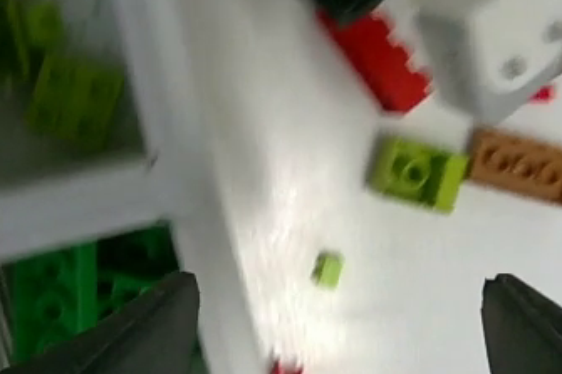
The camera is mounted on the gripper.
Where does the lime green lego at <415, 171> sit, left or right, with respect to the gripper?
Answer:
right
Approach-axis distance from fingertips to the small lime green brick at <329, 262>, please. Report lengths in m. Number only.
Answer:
0.12
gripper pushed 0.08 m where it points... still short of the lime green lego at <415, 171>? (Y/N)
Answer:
Y
